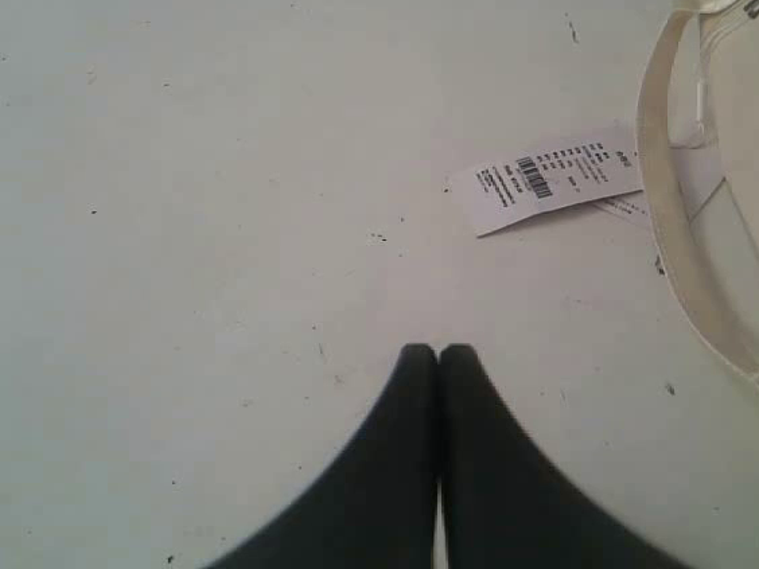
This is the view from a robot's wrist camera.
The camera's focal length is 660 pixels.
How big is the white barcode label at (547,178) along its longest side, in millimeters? 101 mm
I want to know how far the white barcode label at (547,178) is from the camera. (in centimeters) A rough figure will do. 35 cm
